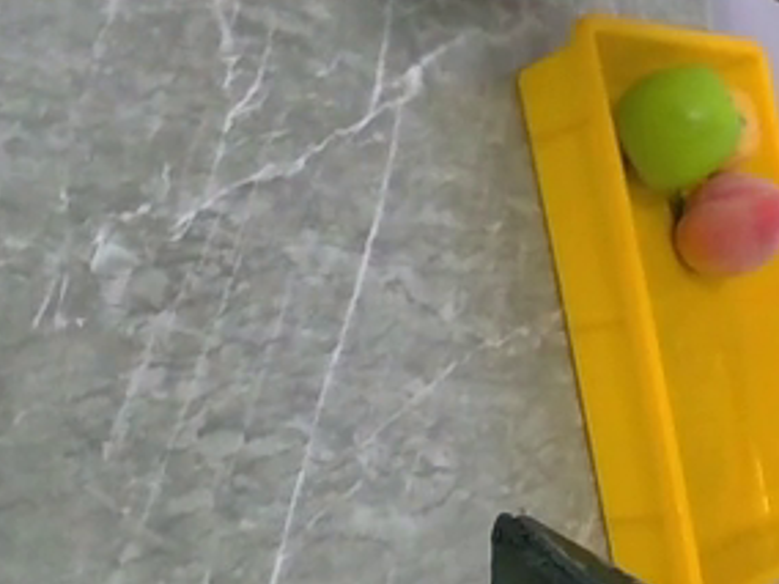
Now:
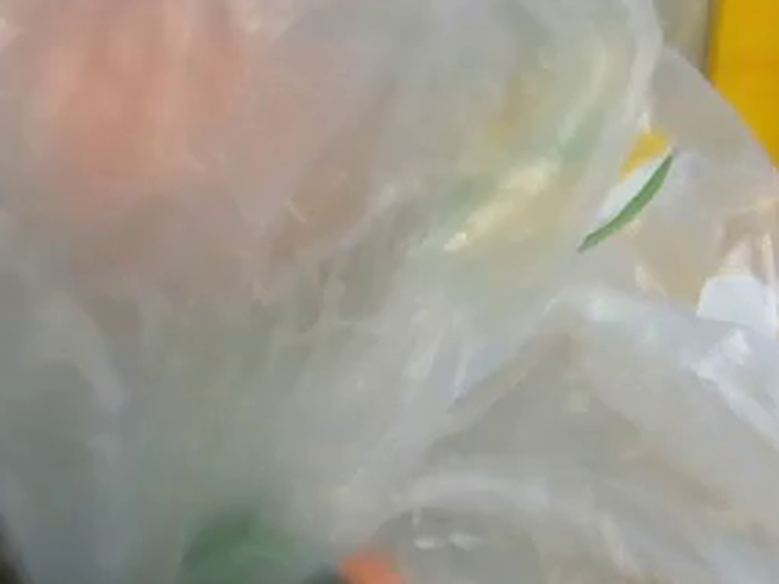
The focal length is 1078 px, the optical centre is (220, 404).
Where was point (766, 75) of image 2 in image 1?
[564, 139]
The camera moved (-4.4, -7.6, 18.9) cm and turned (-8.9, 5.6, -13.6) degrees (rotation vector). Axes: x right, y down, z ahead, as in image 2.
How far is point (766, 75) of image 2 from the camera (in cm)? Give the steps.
Match in image 1: (564, 139)
Lens distortion: small
Corrected for the turn = (564, 139) rotated by (8.9, -5.6, 13.6) degrees = (537, 45)
Parallax in x = 537 − 766 = -229 px
Pixels from centre = 537 − 220 = 317 px
Depth = (focal length × move right − pixels from centre × move ahead) ÷ parallax = (1078 × (-4.4) − 317 × 18.9) ÷ (-229) = (-4743.2 − 5991.3) ÷ (-229) = -10734.5 ÷ (-229) = 46.9 cm
